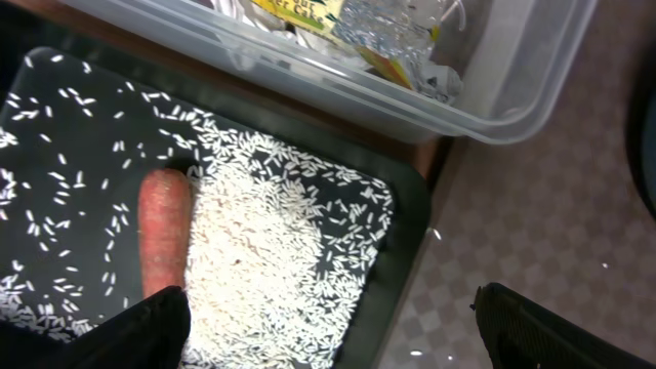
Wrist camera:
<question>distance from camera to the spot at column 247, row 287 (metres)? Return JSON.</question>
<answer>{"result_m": 0.204}</answer>
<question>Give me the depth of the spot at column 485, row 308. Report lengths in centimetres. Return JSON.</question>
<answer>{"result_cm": 8.8}</answer>
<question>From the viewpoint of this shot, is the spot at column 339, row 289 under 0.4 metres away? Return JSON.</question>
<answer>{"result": true}</answer>
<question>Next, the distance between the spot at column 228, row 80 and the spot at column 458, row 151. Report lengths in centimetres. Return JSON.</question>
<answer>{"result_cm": 15.4}</answer>
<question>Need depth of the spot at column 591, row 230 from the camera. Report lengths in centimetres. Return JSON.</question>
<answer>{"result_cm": 21.8}</answer>
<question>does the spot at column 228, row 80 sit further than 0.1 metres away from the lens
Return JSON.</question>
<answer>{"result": true}</answer>
